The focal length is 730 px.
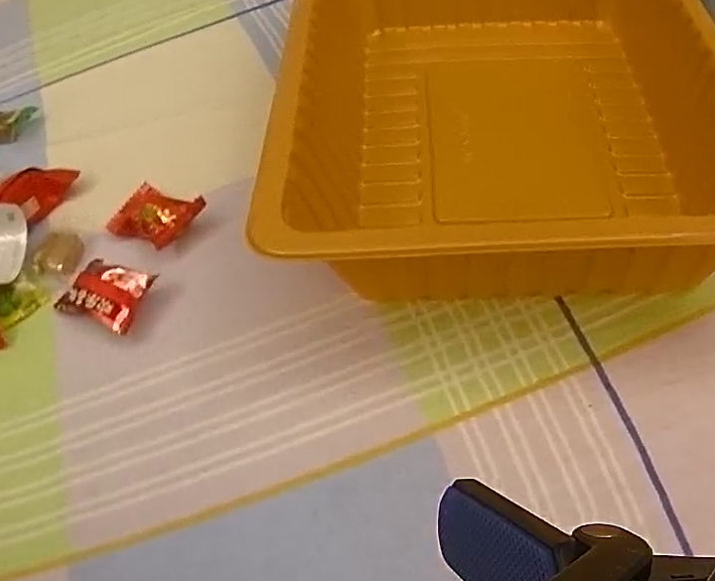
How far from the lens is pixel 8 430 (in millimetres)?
301

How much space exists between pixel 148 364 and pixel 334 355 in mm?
82

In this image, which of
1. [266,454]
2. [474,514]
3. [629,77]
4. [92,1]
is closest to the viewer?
[474,514]

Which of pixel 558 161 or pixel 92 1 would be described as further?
pixel 92 1

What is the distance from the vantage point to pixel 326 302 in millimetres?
329

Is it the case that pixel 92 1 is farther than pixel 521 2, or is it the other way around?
pixel 92 1

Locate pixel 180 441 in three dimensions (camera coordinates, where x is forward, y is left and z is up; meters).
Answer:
(0.291, 0.070, -0.061)

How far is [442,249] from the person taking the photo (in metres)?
0.255

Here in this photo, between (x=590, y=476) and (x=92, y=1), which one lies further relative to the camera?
(x=92, y=1)

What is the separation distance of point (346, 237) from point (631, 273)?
0.119 m

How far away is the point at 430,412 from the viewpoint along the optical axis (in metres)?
0.288

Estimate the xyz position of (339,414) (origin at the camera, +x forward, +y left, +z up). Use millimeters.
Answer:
(292, 7, -49)

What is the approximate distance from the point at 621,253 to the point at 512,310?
6.0cm

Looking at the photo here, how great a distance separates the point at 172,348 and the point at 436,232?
5.29 inches

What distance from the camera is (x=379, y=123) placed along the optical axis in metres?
0.401

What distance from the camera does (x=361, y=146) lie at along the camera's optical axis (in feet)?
1.277

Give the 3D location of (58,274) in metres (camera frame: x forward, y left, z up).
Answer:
(0.354, 0.150, 0.008)

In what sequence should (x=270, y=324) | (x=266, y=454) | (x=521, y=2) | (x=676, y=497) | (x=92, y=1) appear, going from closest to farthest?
(x=676, y=497)
(x=266, y=454)
(x=270, y=324)
(x=521, y=2)
(x=92, y=1)

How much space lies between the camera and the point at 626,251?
0.887 ft

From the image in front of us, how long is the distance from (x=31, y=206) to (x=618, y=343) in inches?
11.99

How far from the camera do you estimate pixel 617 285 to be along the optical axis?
11.78 inches

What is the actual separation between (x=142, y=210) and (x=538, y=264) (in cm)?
19.3

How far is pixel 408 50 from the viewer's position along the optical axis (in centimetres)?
44.0
